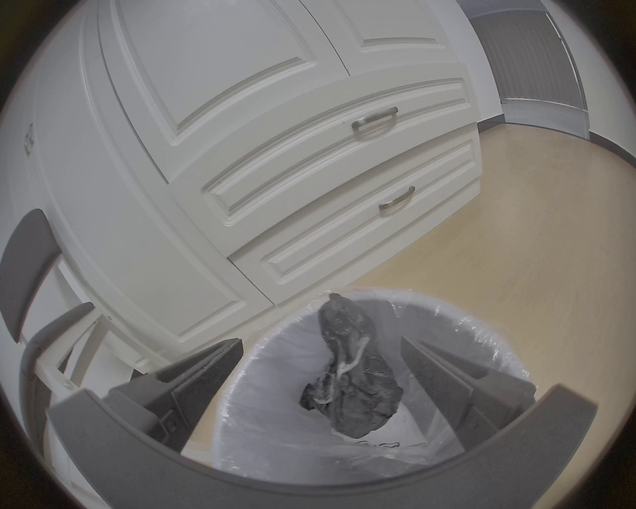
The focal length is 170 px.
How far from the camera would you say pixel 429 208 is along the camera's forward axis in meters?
0.419

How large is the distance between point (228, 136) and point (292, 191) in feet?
0.491

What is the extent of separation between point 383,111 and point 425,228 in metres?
0.343

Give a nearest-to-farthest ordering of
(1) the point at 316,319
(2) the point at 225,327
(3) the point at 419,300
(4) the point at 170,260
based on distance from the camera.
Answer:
(3) the point at 419,300
(1) the point at 316,319
(4) the point at 170,260
(2) the point at 225,327

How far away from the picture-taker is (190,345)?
43.2 cm

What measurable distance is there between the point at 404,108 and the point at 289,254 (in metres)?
0.402

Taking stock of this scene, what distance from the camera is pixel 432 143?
32.7 cm

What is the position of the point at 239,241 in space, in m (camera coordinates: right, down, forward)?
(-0.155, -0.027, 0.322)

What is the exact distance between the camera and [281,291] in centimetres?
42.1

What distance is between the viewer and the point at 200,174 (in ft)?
0.804

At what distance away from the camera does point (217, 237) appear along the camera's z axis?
1.007 feet

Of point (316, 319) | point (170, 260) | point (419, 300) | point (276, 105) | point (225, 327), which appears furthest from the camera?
point (225, 327)

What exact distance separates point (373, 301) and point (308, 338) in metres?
0.072

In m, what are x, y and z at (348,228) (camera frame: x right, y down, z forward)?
(0.070, -0.061, 0.385)

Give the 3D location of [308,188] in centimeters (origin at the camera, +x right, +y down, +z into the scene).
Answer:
(-1.8, -12.3, 30.8)

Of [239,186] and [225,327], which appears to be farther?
[225,327]

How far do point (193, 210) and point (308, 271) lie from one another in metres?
0.281

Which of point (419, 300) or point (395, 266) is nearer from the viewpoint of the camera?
point (419, 300)

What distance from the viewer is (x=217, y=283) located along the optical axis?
0.365 metres

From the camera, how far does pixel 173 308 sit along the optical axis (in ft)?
1.185

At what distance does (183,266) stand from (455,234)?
70.9cm

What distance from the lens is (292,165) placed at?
281 mm
